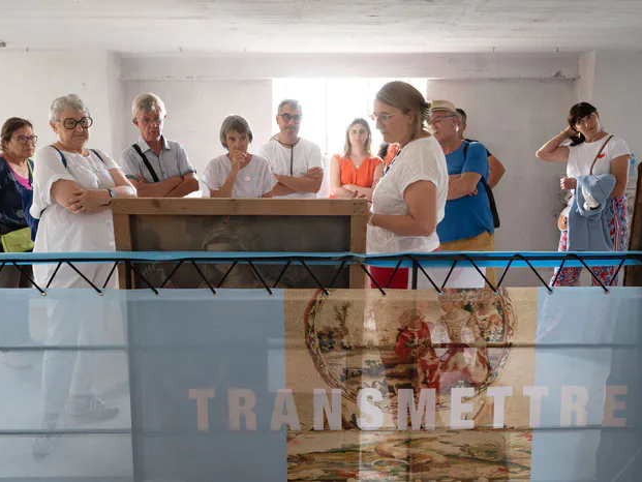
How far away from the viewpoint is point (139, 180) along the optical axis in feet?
9.37

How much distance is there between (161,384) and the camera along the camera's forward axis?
4.43ft

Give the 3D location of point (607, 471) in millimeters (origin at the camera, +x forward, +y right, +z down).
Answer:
(1438, 777, 624)

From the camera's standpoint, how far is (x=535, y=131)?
6025 mm

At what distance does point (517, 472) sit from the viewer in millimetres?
1420

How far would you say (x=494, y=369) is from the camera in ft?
4.50

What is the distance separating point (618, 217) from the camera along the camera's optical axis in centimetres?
341

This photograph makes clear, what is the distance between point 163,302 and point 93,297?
0.17m

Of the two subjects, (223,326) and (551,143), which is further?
(551,143)

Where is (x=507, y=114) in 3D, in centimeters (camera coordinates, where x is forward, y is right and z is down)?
(600, 211, -144)

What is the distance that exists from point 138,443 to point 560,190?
230 inches

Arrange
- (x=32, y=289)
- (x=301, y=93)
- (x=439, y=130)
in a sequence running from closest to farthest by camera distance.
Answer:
(x=32, y=289) → (x=439, y=130) → (x=301, y=93)

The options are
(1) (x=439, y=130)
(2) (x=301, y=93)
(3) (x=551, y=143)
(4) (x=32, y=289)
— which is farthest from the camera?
(2) (x=301, y=93)

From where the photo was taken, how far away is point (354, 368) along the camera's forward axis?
136cm

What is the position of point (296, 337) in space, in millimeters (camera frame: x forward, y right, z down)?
(1341, -64, 247)

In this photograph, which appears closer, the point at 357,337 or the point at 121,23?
the point at 357,337

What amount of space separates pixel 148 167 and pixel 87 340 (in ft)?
5.68

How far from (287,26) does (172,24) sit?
952 millimetres

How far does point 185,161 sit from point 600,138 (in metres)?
2.65

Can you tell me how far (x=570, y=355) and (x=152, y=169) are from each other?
2285mm

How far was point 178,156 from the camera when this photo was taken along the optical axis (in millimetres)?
2960

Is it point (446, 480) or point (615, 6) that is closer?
point (446, 480)

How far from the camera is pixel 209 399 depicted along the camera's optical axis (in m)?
1.36
